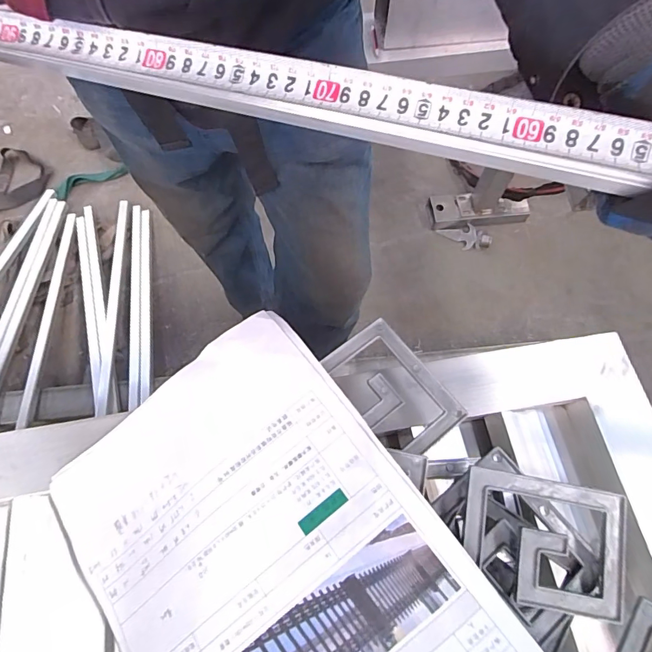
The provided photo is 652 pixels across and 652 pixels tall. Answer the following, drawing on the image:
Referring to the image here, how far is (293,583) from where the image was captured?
0.260m

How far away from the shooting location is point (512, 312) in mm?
1196

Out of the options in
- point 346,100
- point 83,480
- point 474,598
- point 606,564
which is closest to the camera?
point 346,100

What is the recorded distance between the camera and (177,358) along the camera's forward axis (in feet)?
3.848

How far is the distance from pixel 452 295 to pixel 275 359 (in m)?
1.015

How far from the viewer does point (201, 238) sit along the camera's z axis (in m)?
0.773

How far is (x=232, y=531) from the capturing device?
0.897ft

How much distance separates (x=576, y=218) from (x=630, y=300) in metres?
0.277

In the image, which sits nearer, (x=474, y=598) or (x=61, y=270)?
(x=474, y=598)

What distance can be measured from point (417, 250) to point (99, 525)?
112.8 centimetres

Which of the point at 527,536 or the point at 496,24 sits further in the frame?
the point at 496,24

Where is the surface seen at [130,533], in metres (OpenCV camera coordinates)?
(-0.135, 0.144, 0.301)

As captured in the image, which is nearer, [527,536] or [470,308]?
[527,536]

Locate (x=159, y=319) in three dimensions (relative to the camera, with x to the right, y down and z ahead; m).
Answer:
(-0.461, -0.017, 1.203)

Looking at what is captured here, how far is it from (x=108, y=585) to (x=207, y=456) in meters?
0.110

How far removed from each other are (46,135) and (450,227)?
1310mm

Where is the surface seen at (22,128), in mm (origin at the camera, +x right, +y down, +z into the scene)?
(-985, -641, 1408)

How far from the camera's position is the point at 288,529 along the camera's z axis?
0.269 m

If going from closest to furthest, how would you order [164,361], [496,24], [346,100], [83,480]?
1. [346,100]
2. [83,480]
3. [496,24]
4. [164,361]

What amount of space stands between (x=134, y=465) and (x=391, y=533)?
18.5cm

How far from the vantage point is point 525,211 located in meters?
1.246

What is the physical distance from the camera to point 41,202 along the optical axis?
4.199 ft

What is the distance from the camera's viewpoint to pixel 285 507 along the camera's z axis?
275 millimetres
